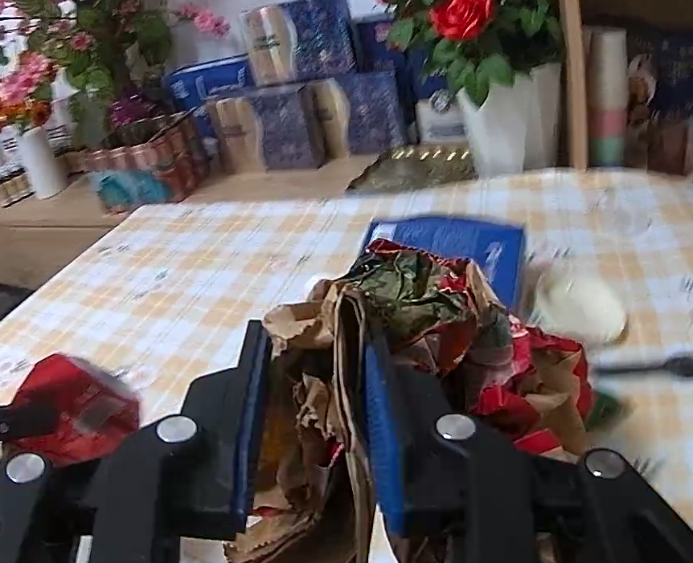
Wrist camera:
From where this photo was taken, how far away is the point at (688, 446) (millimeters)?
around 286 mm
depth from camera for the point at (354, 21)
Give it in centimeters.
around 87.1 cm
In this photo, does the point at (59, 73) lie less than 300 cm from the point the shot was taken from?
yes
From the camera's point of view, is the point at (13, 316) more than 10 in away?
yes
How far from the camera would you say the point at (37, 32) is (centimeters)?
around 88.0 cm
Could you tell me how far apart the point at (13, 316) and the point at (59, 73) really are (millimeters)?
around 905 mm
